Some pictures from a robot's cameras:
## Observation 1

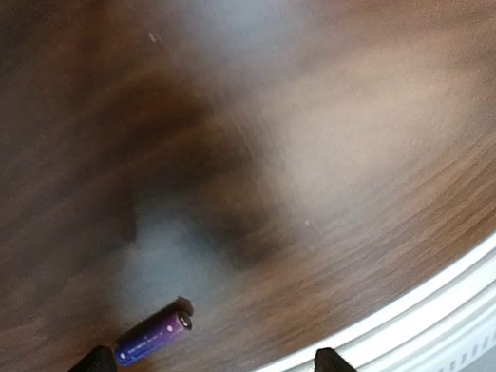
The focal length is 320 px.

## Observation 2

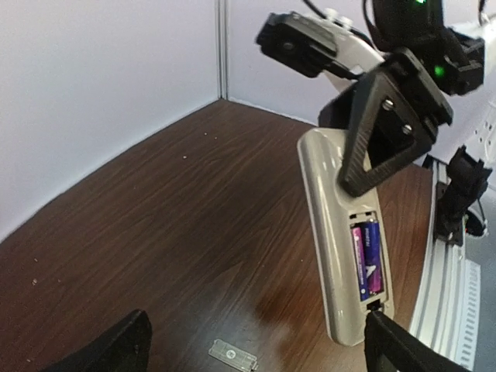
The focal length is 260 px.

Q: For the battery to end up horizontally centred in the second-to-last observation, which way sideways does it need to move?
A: Right.
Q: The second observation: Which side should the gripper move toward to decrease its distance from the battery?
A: Right.
